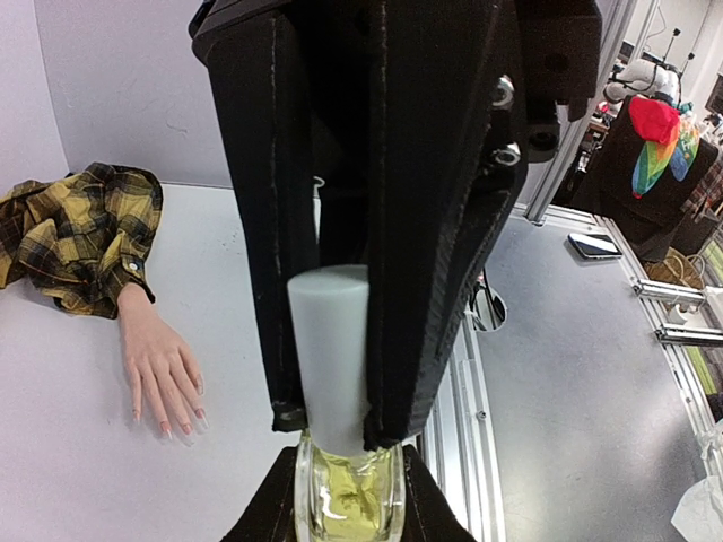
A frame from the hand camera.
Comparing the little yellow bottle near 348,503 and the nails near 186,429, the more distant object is the nails.
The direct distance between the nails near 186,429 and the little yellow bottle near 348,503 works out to 0.377 m.
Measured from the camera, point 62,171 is 0.688 m away.
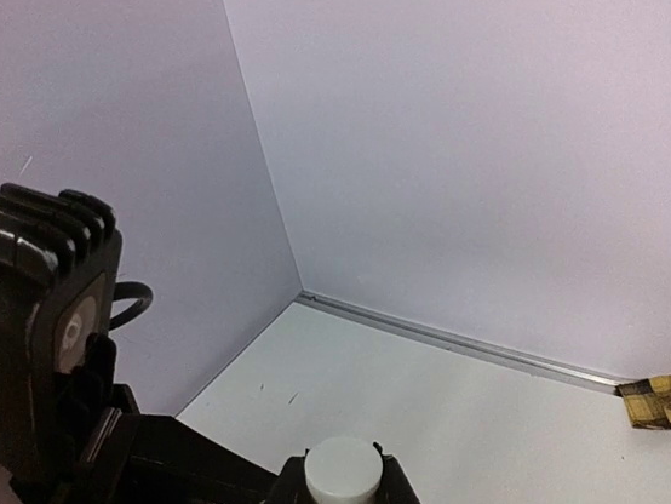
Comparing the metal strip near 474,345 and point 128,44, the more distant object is the metal strip near 474,345.
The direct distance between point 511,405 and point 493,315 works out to 0.149 m.
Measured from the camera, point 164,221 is 0.590 m away.
